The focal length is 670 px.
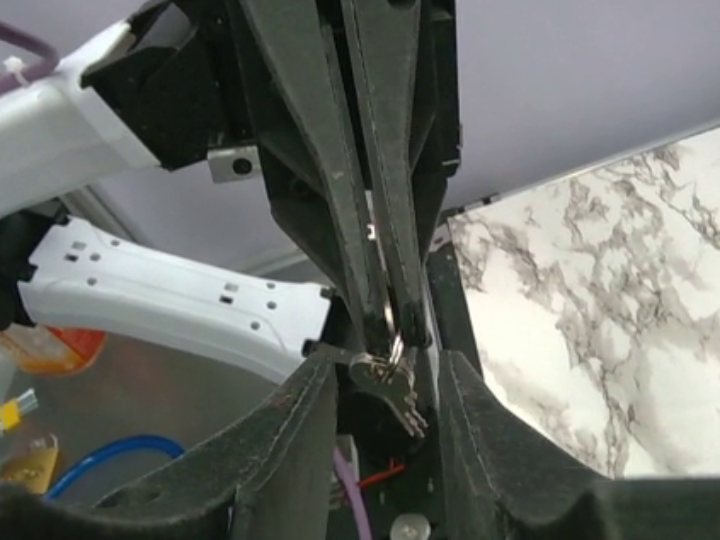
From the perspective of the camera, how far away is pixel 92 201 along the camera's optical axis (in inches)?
27.10

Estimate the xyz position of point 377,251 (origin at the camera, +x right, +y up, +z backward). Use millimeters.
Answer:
(4, 4, -146)

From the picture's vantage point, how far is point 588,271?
0.58m

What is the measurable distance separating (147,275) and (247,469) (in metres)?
0.39

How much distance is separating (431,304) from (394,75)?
19.39 inches

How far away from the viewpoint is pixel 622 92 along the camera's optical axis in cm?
66.7

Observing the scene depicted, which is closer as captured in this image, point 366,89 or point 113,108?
point 366,89

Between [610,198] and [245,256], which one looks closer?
[610,198]

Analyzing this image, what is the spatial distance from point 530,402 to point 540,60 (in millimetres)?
334

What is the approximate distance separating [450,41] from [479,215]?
1.678ft

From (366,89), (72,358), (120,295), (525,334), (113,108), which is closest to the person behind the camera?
(366,89)

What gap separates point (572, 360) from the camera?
529mm

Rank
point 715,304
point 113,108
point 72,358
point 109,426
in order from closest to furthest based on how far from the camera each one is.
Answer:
point 113,108 < point 715,304 < point 109,426 < point 72,358

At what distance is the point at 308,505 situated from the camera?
102 millimetres

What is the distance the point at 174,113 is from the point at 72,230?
0.20 m

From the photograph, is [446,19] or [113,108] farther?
[113,108]

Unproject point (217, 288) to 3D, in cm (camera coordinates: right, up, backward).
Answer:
(-9.4, -1.3, -45.3)

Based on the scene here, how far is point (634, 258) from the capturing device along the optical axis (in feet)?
1.88

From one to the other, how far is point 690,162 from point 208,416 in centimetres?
52.1

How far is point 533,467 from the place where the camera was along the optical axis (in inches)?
3.18

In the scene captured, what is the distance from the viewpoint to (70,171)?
35.6 cm

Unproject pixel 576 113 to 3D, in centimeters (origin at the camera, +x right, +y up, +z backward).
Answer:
(22.5, 16.3, -68.3)

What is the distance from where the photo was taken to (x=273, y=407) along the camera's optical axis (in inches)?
4.31
